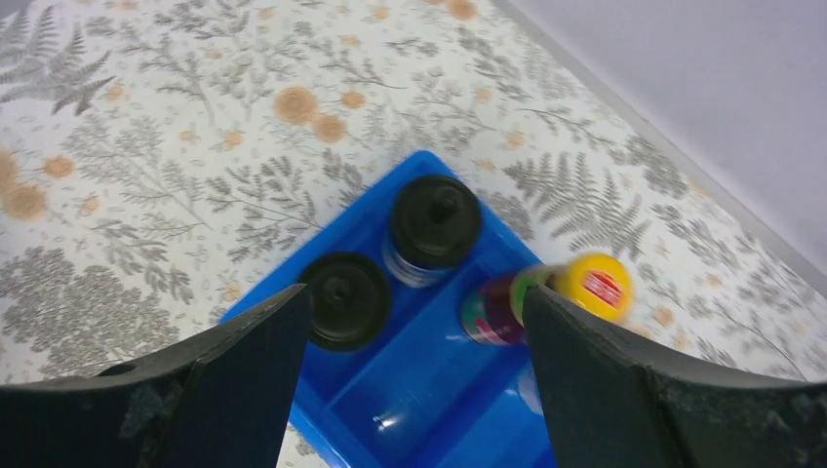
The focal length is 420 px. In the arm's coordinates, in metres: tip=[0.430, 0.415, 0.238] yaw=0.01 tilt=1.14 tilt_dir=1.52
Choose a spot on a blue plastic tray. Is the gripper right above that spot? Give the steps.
Blue plastic tray: at (409, 402)
Spot straight below the gripper: (393, 317)
Error right in the picture ≈ 0.021 m
Error up in the picture ≈ -0.061 m
Picture right, in the arm's axes = (cos(yaw), sin(yaw)) = (cos(0.01), sin(0.01)) = (1.000, 0.010)
Picture up, in the arm's axes = (-sin(yaw), cos(yaw)) = (-0.010, 1.000)
Move = error right * picture right + error up * picture up = 0.021 * (1.000, 0.010) + (-0.061) * (-0.010, 1.000) = (0.022, -0.061) m
Target = tip + move = (0.430, 0.415) + (0.022, -0.061) = (0.452, 0.354) m
Length of the move = sqrt(0.022^2 + (-0.061)^2) = 0.065 m
Lined up (within 0.02 m)? 0.065 >= 0.02, so no
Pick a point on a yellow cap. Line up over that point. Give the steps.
Yellow cap: at (593, 282)
Spot straight below the gripper: (393, 317)
Error right in the picture ≈ 0.086 m
Error up in the picture ≈ 0.009 m
Picture right, in the arm's axes = (cos(yaw), sin(yaw)) = (cos(0.01), sin(0.01)) = (1.000, 0.010)
Picture up, in the arm's axes = (-sin(yaw), cos(yaw)) = (-0.010, 1.000)
Move = error right * picture right + error up * picture up = 0.086 * (1.000, 0.010) + 0.009 * (-0.010, 1.000) = (0.086, 0.010) m
Target = tip + move = (0.430, 0.415) + (0.086, 0.010) = (0.516, 0.425) m
Length of the move = sqrt(0.086^2 + 0.010^2) = 0.087 m
Lined up before the move (within 0.02 m)? 0.087 >= 0.02, so no
